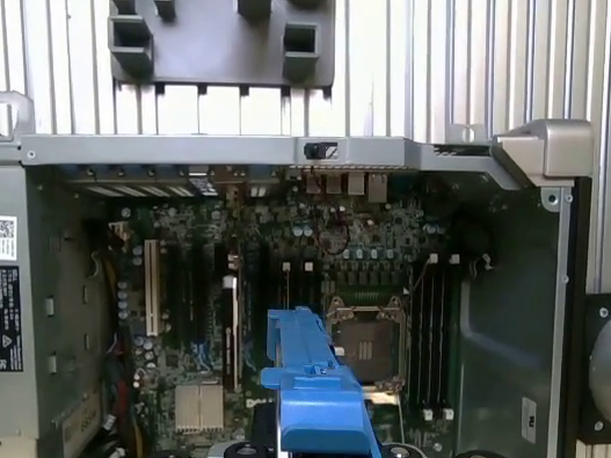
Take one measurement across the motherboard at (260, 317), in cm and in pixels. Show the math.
True span ≈ 31.9 cm
Edges: (118, 318), (456, 317)
Apparent span = √((456 − 118)² + (318 − 317)²) = 338 px
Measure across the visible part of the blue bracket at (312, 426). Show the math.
True span ≈ 2.1 cm
Edges: (280, 432), (367, 418)
Apparent span = √((367 − 280)² + (432 − 418)²) = 88 px
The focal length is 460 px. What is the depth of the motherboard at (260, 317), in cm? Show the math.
Depth = focal length × true span / apparent span = 460 × 31.9 / 338 = 43.4 cm
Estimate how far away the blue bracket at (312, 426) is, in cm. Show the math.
Depth = focal length × true span / apparent span = 460 × 2.1 / 88 = 11.0 cm
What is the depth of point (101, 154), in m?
0.264
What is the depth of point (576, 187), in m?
0.290
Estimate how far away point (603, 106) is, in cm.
45.7
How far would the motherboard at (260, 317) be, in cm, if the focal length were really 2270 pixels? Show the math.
Depth = focal length × true span / apparent span = 2270 × 31.9 / 338 = 214.2 cm
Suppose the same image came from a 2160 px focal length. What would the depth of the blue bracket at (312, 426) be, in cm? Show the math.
Depth = focal length × true span / apparent span = 2160 × 2.1 / 88 = 51.5 cm
